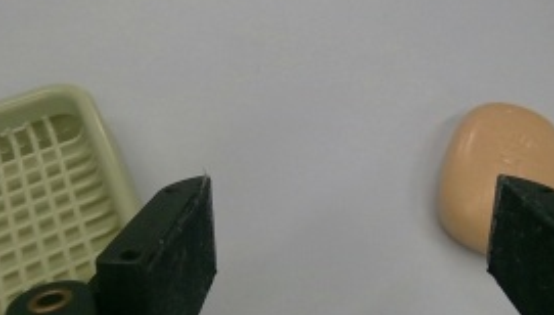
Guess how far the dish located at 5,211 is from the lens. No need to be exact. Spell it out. Twenty centimetres
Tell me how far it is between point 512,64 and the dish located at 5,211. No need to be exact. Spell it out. Thirty centimetres
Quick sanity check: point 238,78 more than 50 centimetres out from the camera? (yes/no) No
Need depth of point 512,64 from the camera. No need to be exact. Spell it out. Twenty-eight centimetres
